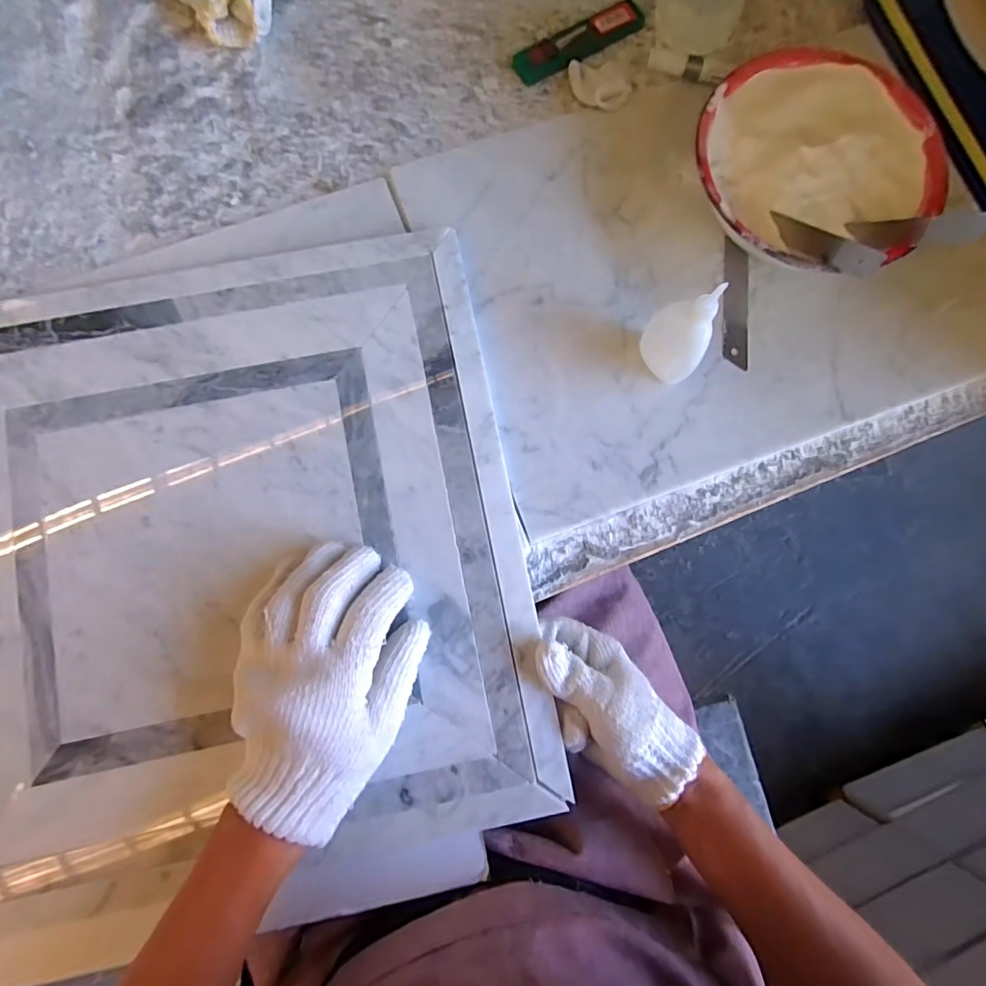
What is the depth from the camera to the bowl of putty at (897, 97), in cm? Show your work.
Edge pixels: (696, 159), (948, 159)
Real size across the line of sight ~ 18.1 cm
Size in pixels = 948 - 696 = 252 px
Focal length ~ 500 px
Depth = focal length * real size / size in pixels = 500 * 18.1 / 252 = 35.9 cm
